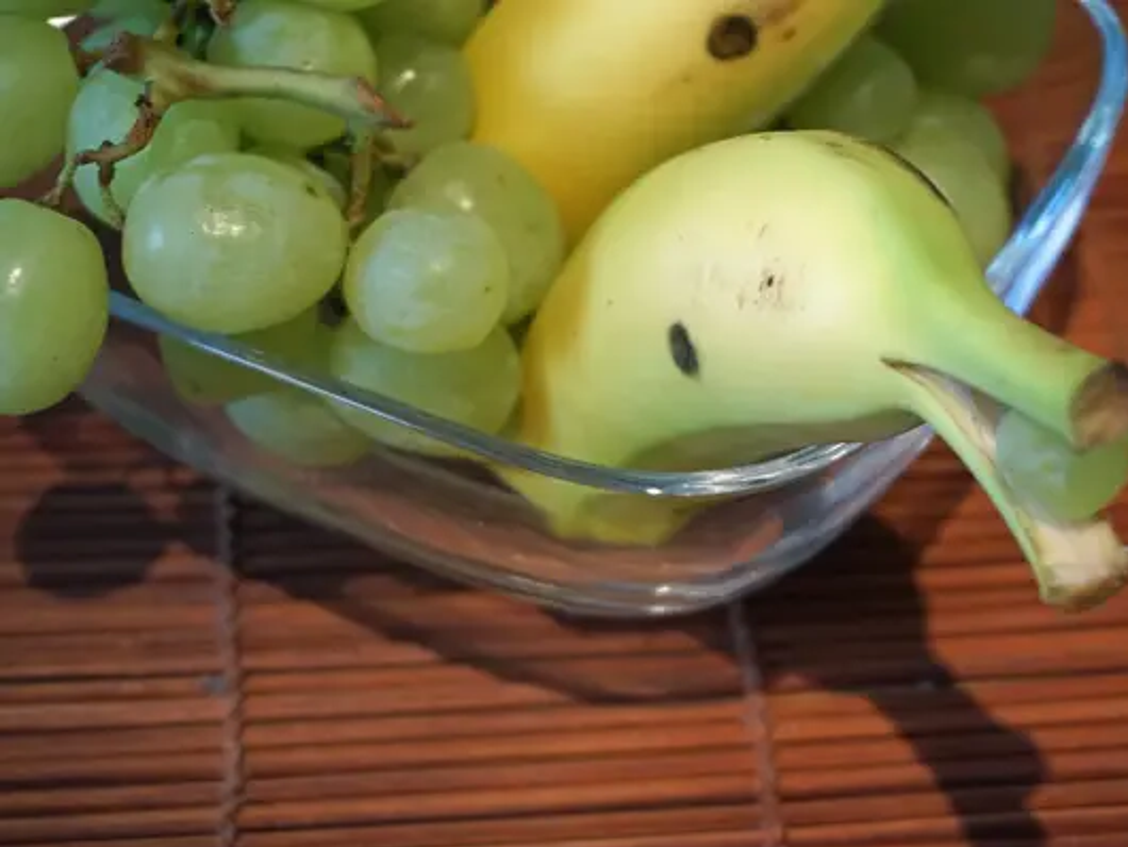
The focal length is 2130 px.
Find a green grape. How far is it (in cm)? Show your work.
Pixel: (233, 243)
Edges: (124, 243), (347, 241)
Apparent size = sqrt((347 - 124)^2 + (243 - 241)^2) = 223 px
Physical size ≈ 2.9 cm
Depth = focal length * physical size / apparent size = 2130 * 2.9 / 223 = 27.7 cm
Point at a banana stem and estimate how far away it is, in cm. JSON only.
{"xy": [1033, 371], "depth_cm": 23.4}
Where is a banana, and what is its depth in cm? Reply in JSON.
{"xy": [801, 343], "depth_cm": 26.1}
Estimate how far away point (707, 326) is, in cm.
27.4
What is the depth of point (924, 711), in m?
0.344
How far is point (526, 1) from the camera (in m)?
0.315
